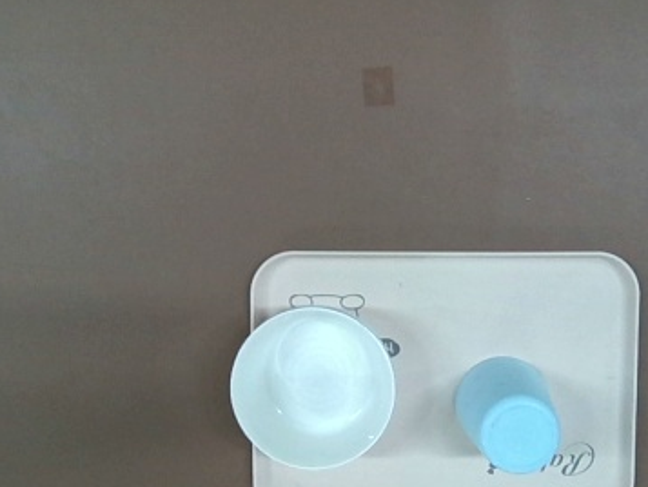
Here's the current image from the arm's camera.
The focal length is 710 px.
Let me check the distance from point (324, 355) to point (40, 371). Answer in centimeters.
23.2 cm
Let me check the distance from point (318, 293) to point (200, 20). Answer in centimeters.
23.2 cm
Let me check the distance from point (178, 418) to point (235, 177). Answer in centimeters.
20.0 cm
